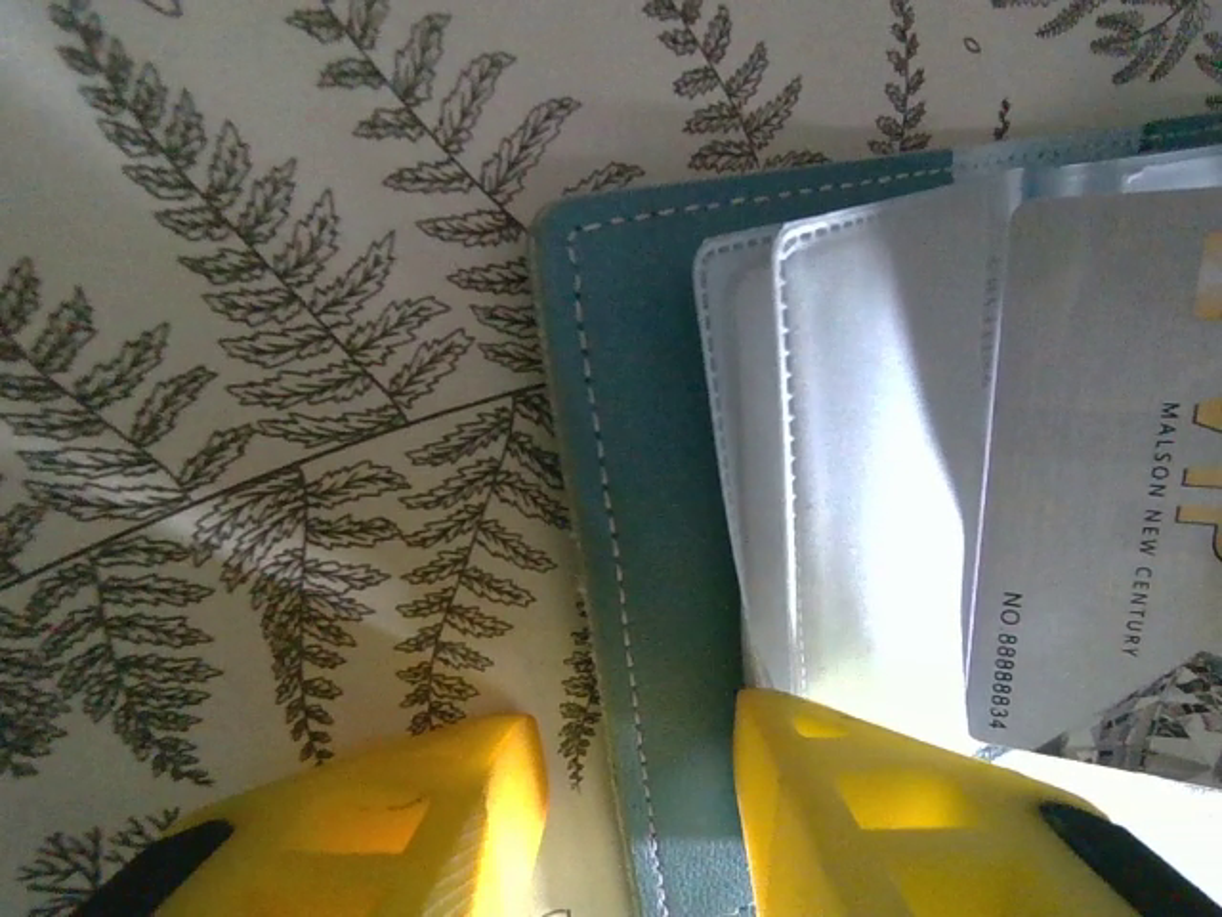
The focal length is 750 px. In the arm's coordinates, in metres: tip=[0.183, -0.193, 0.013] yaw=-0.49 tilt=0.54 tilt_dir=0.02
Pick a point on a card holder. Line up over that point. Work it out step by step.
Card holder: at (631, 535)
Going straight down, the gripper lands at: (631, 731)
Error right in the image ≈ 0.000 m
Error up in the image ≈ 0.026 m
Image right, in the arm's axes = (cos(yaw), sin(yaw)) = (cos(-0.49), sin(-0.49)) = (0.882, -0.471)
Image up, in the arm's axes = (-sin(yaw), cos(yaw)) = (0.471, 0.882)
Move = error right × image right + error up × image up = 0.000 × (0.882, -0.471) + 0.026 × (0.471, 0.882) = (0.012, 0.023) m
Goal = tip + move = (0.183, -0.193) + (0.012, 0.023) = (0.195, -0.170) m
Distance to move = √(0.012² + 0.023²) = 0.026 m
Lined up to begin with (within 0.02 m)? 0.026 ≥ 0.02, so no
